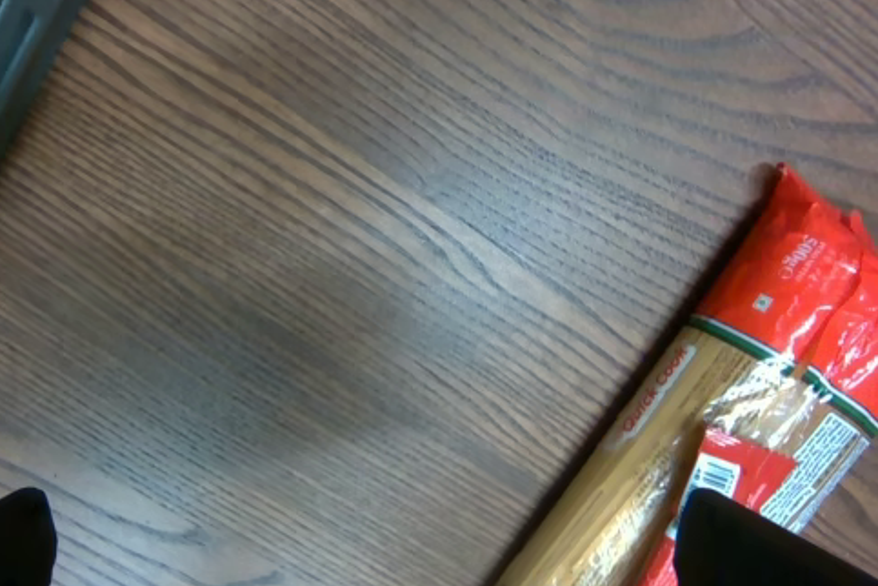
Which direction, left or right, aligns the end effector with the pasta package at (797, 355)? Right
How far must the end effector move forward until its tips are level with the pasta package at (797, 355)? 11.0 centimetres
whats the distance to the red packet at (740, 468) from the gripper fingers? 17.7 centimetres
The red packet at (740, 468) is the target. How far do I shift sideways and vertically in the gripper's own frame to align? Right: 13.6 centimetres / down: 6.8 centimetres
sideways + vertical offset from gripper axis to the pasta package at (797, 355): Right: 15.8 centimetres / down: 3.3 centimetres
